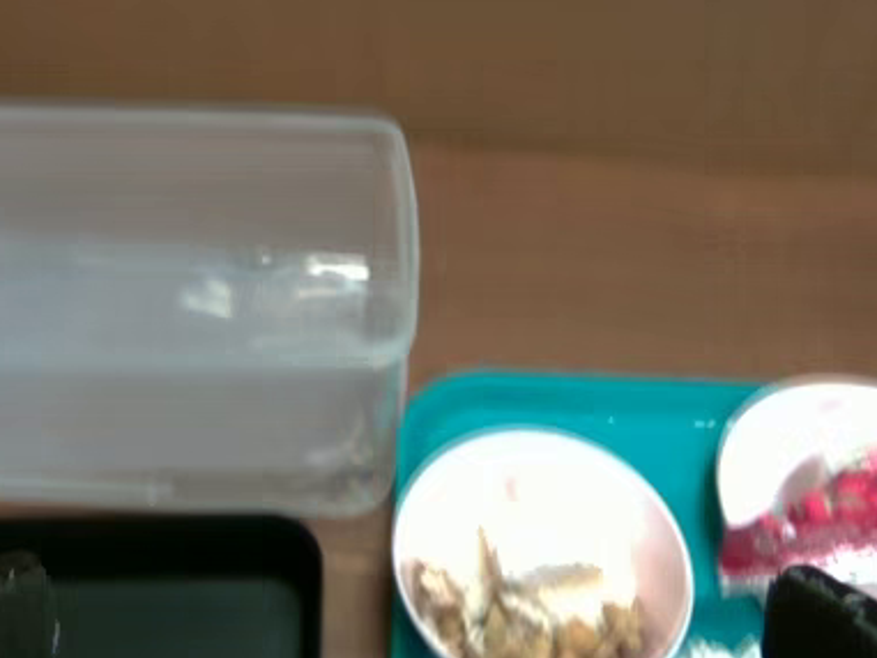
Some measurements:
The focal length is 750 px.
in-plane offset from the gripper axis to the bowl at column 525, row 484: 5.3 cm to the right; 14.6 cm down
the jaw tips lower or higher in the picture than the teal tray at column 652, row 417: lower
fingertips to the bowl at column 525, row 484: 26.2 cm
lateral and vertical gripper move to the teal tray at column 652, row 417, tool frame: 13.4 cm to the right; 15.5 cm down
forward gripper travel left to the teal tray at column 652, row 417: 28.2 cm
